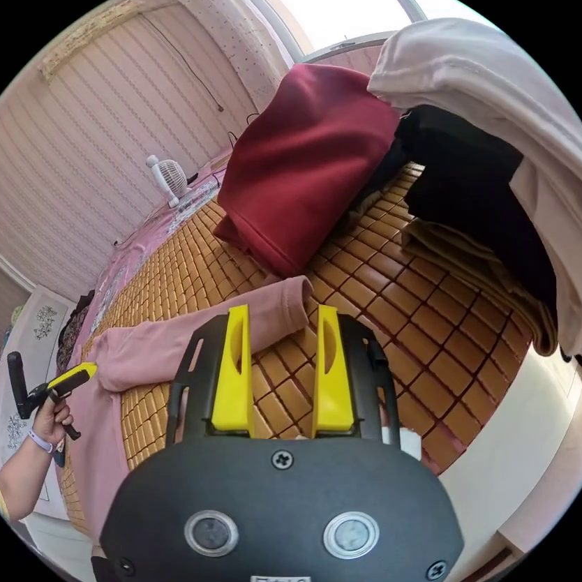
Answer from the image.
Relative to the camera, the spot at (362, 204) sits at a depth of twenty-four centimetres.
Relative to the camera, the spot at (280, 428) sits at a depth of fifteen centimetres.
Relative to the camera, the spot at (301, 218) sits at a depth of twenty-one centimetres.
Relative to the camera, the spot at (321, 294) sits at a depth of twenty-two centimetres.
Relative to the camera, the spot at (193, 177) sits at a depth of one hundred five centimetres.
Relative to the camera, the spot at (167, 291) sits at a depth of thirty-eight centimetres.
